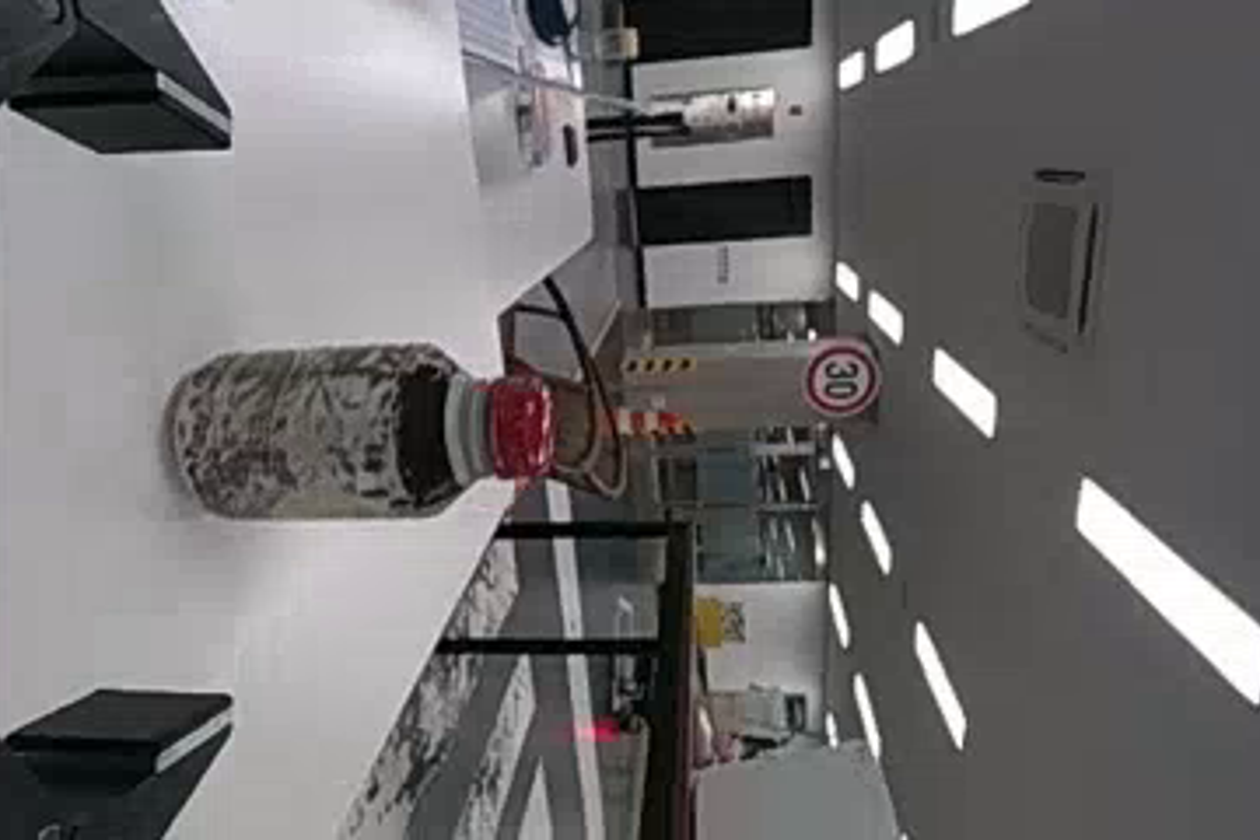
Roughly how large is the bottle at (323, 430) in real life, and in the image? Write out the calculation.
Real size ≈ 13.5 cm
Endpoints: (169, 430), (551, 430)
Apparent size = 551 − 169 = 382 px
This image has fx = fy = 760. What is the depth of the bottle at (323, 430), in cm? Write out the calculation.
Distance from the camera = focal length × real size ÷ apparent size = 760 × 13.5 ÷ 382 = 26.9 cm
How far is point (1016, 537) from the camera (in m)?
4.279
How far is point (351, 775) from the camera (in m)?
0.406
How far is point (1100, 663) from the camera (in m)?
3.484
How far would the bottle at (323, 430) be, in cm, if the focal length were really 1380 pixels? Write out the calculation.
Distance from the camera = focal length × real size ÷ apparent size = 1380 × 13.5 ÷ 382 = 48.8 cm
